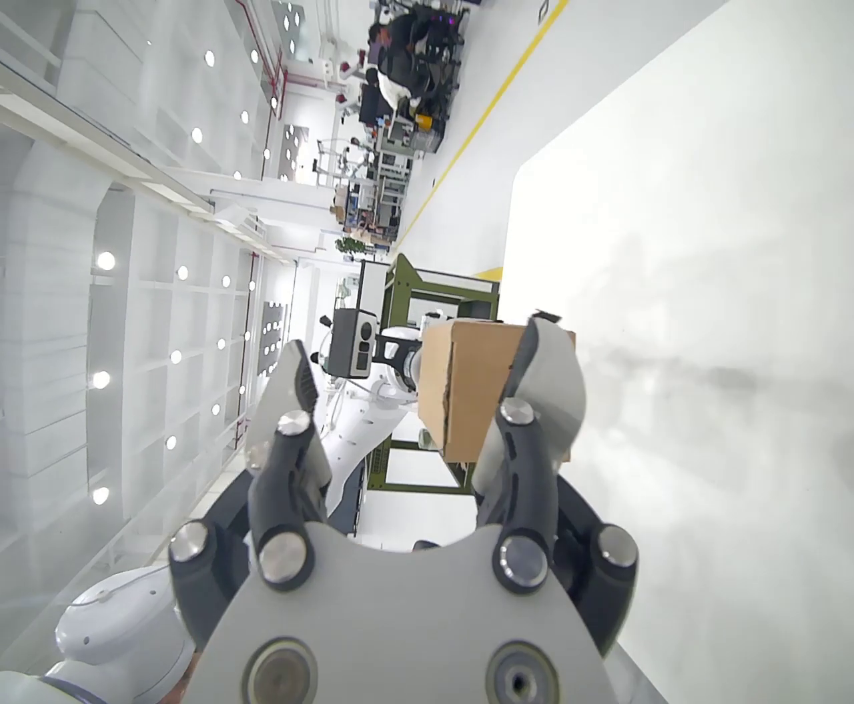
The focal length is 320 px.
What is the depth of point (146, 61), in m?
3.480
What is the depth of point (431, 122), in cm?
319.4
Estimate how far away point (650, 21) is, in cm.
97.5
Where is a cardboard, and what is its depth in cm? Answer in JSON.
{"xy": [467, 358], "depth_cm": 20.8}
